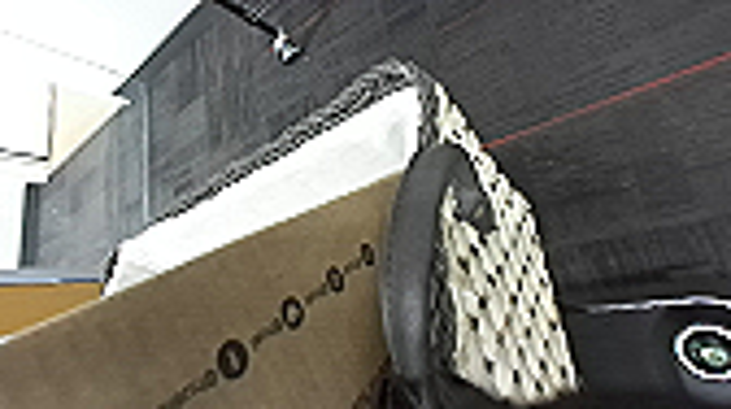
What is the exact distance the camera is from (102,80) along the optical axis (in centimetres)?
182.2

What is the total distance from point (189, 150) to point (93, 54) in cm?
61.9

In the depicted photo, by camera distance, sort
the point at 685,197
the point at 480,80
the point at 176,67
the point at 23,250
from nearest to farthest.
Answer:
the point at 685,197 → the point at 480,80 → the point at 176,67 → the point at 23,250

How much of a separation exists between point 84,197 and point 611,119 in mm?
2719

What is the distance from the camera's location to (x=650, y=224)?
0.651 meters

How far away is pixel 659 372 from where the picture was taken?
1.374 feet

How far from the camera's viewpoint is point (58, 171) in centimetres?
272.8

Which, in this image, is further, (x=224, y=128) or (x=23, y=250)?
(x=23, y=250)

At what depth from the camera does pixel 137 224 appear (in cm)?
187.2

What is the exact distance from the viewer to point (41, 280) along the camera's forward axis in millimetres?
1279

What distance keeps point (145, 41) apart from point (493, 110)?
1.559 meters

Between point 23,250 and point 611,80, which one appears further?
point 23,250

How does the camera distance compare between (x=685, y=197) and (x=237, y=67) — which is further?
(x=237, y=67)

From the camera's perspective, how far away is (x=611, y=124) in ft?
2.302

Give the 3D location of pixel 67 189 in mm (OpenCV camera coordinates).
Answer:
(-1968, -128, 2582)

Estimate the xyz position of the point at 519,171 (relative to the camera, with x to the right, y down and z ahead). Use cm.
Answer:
(34.4, -7.5, 79.3)

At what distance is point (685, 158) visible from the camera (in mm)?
631

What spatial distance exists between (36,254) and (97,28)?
220.0 cm

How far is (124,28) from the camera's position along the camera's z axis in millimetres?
1572

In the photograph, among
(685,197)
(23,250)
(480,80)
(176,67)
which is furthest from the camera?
(23,250)

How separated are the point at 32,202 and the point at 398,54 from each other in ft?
10.286

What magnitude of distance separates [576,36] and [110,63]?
6.134 ft

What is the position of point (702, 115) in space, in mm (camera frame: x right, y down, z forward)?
(575, -153, 623)
